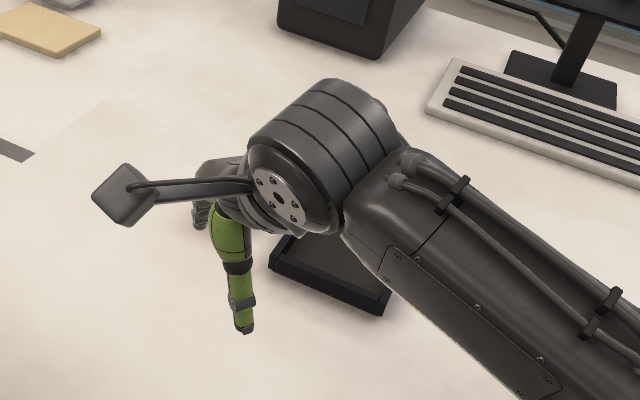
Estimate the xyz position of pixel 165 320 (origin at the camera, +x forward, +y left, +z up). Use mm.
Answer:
(724, 190, -148)

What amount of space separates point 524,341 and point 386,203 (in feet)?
0.273

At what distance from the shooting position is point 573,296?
25.5 cm

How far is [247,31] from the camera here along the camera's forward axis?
132.9cm

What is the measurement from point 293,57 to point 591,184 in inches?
25.68

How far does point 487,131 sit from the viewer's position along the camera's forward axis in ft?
3.774

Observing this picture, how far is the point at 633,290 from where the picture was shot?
90.0cm

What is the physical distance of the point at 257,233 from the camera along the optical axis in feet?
2.824

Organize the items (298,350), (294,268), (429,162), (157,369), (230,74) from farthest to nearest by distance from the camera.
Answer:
(230,74)
(294,268)
(298,350)
(157,369)
(429,162)

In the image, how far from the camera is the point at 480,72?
129.1cm

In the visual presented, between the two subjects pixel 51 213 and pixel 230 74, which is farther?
pixel 230 74

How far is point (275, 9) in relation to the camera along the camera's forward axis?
56.64 inches

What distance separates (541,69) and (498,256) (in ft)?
4.141

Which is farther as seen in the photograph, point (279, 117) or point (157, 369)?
point (157, 369)

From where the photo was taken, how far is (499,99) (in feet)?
4.037

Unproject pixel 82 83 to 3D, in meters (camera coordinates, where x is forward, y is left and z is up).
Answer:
(1.072, 0.432, 0.212)

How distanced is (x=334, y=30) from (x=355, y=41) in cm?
5.3

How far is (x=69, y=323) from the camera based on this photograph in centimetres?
69.9

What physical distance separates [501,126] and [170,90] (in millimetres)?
636

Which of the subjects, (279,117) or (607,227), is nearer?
(279,117)

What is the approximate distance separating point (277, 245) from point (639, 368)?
0.594 meters

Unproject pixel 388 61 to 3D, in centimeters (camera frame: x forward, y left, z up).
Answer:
(133.1, -15.5, 31.3)

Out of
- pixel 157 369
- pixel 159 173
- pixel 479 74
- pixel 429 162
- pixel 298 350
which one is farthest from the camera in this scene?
pixel 479 74
